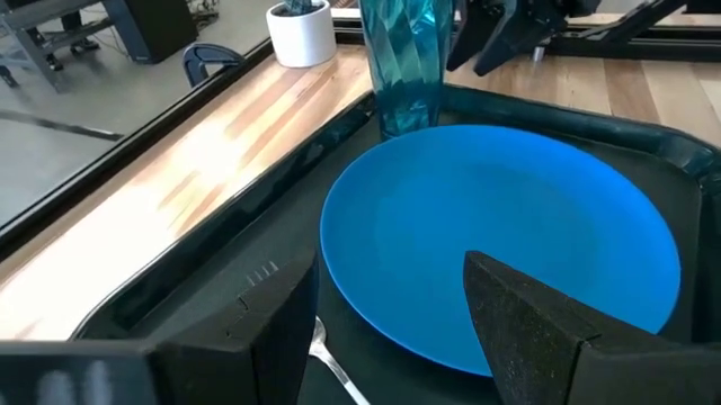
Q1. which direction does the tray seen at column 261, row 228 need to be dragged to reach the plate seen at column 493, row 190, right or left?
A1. right

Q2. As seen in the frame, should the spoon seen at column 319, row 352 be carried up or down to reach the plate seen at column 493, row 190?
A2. up

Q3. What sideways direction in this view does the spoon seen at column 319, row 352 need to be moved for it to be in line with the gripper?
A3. right

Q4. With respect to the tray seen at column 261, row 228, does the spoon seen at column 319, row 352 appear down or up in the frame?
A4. down

